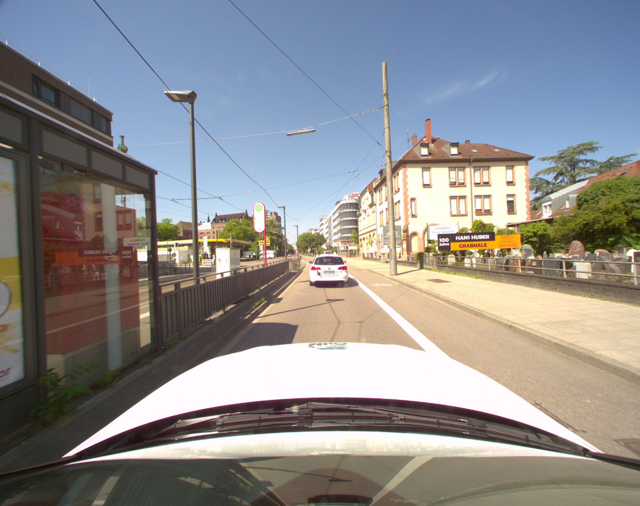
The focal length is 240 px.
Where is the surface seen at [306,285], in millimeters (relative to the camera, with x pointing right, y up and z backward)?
(-840, -1506, -10901)

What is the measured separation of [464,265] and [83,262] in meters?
13.7

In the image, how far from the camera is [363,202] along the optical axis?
4919 centimetres

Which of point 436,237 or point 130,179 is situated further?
point 436,237

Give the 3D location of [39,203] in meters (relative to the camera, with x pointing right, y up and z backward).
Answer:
(-2.44, 0.41, -2.06)

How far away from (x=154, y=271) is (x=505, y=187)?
1389 inches

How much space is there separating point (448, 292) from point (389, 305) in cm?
248

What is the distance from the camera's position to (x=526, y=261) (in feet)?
31.7

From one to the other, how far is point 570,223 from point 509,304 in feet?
45.7

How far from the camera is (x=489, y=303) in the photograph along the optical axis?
6025mm

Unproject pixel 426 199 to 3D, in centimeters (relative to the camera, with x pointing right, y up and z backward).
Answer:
(1131, 578, -2668)

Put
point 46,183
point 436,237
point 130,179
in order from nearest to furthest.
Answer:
point 46,183 → point 130,179 → point 436,237

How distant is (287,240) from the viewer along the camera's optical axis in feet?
57.4

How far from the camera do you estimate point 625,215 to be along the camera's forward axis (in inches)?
512

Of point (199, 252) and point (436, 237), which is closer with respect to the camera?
point (199, 252)

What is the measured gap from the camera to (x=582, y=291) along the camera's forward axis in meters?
6.14

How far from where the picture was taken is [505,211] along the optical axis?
2851 cm

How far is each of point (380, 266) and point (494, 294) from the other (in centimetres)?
1331

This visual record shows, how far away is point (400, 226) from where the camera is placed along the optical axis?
27352mm

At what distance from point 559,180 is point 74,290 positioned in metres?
88.8

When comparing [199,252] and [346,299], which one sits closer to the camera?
[199,252]

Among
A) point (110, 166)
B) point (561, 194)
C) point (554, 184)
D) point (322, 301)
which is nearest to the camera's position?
point (110, 166)

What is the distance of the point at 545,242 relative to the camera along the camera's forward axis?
52.7ft
